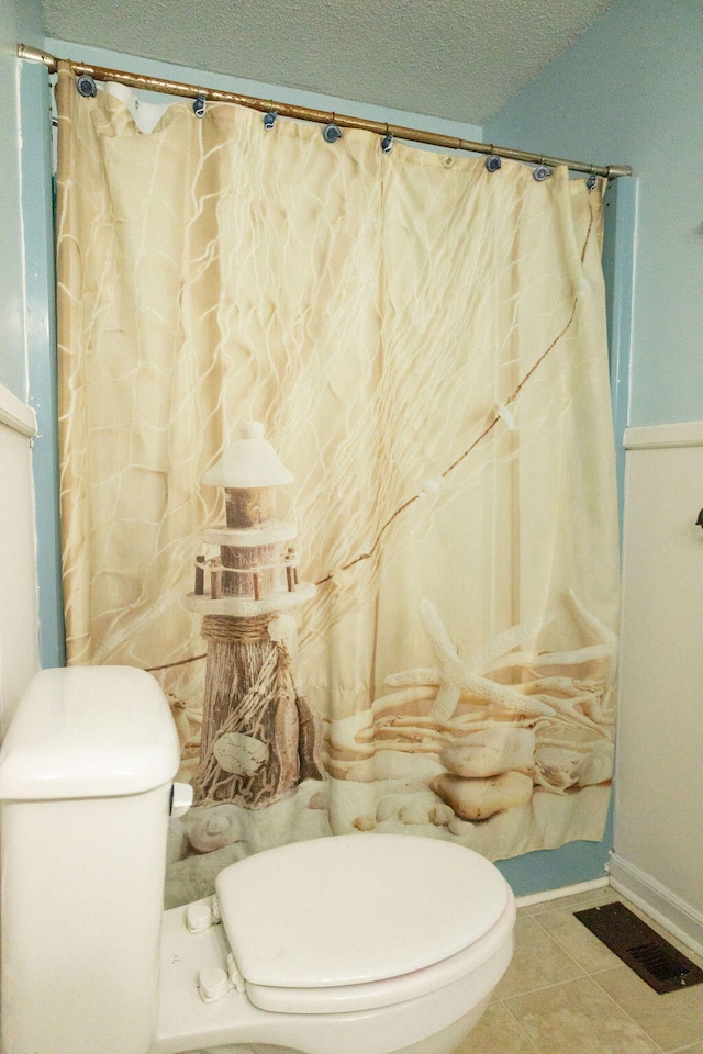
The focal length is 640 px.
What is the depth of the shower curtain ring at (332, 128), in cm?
131.4
